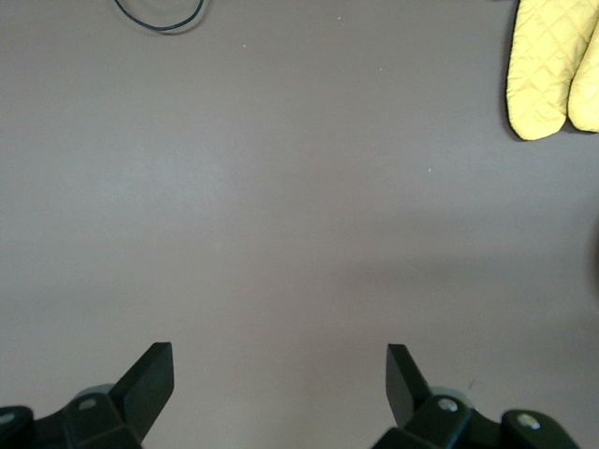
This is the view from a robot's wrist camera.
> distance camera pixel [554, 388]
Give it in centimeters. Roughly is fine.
63 centimetres
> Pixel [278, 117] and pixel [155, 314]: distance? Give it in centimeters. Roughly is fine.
38 centimetres
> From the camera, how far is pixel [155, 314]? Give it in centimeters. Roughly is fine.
60 centimetres
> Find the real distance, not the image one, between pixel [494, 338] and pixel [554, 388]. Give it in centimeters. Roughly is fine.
14 centimetres
